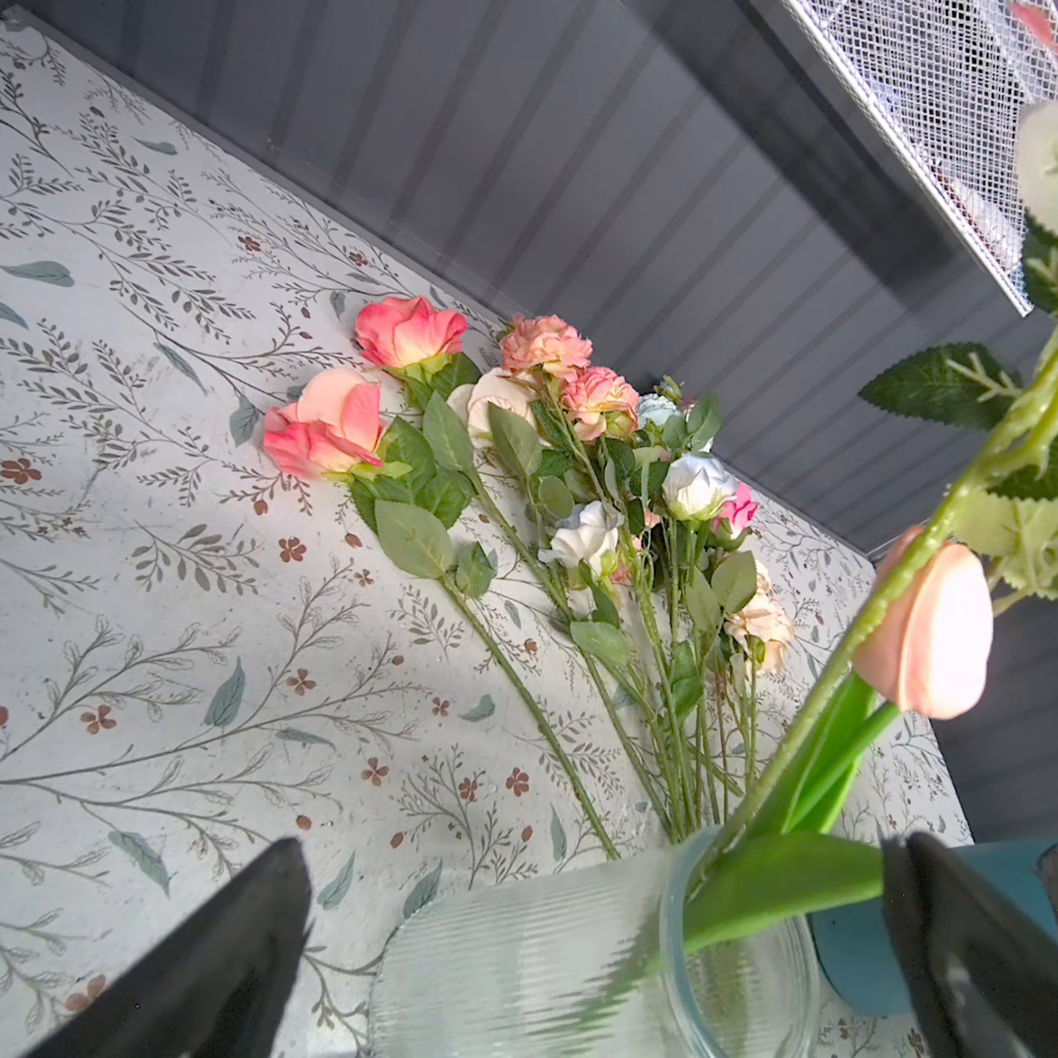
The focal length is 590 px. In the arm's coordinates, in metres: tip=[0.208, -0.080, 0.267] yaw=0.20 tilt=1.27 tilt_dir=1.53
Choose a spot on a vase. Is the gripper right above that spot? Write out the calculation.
Vase: pixel (549, 964)
Spot straight below the gripper: (224, 1012)
Offset right in the picture: about 0.080 m
Offset up in the picture: about 0.009 m
Picture right, in the arm's axes = (cos(yaw), sin(yaw)) = (cos(0.20), sin(0.20)) = (0.980, 0.199)
Picture up, in the arm's axes = (-sin(yaw), cos(yaw)) = (-0.199, 0.980)
Move = offset right * picture right + offset up * picture up = 0.080 * (0.980, 0.199) + 0.009 * (-0.199, 0.980) = (0.077, 0.025) m
Goal = tip + move = (0.208, -0.080) + (0.077, 0.025) = (0.285, -0.055) m
Distance to move = sqrt(0.077^2 + 0.025^2) = 0.081 m
Lined up (within 0.02 m)? 0.081 >= 0.02, so no
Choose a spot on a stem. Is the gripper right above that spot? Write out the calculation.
Stem: pixel (549, 736)
Spot straight below the gripper: (224, 1012)
Offset right in the picture: about 0.152 m
Offset up in the picture: about 0.149 m
Picture right, in the arm's axes = (cos(yaw), sin(yaw)) = (cos(0.20), sin(0.20)) = (0.980, 0.199)
Picture up, in the arm's axes = (-sin(yaw), cos(yaw)) = (-0.199, 0.980)
Move = offset right * picture right + offset up * picture up = 0.152 * (0.980, 0.199) + 0.149 * (-0.199, 0.980) = (0.119, 0.176) m
Goal = tip + move = (0.208, -0.080) + (0.119, 0.176) = (0.327, 0.096) m
Distance to move = sqrt(0.119^2 + 0.176^2) = 0.212 m
Lined up (within 0.02 m)? 0.212 >= 0.02, so no
